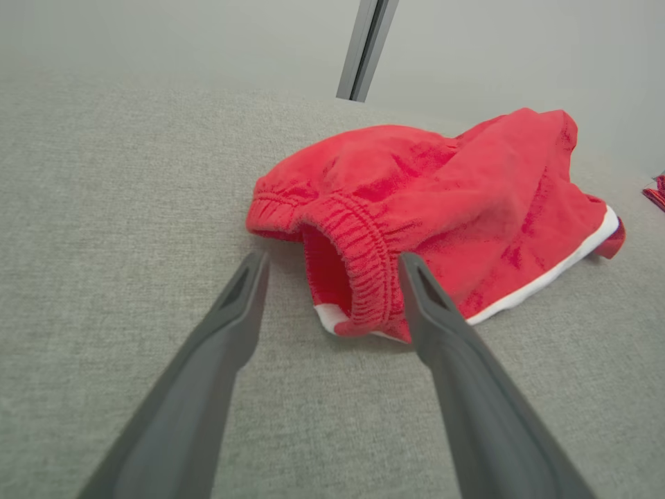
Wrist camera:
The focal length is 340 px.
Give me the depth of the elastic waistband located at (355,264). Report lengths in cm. 12.1
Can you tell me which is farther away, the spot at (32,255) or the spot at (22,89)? spot at (22,89)
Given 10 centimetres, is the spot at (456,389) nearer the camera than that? Yep
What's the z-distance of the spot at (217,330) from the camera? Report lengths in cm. 7.7
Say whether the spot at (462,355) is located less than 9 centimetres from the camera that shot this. Yep
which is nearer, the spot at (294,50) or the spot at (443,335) spot at (443,335)
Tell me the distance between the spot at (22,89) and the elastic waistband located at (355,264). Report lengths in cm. 30.2
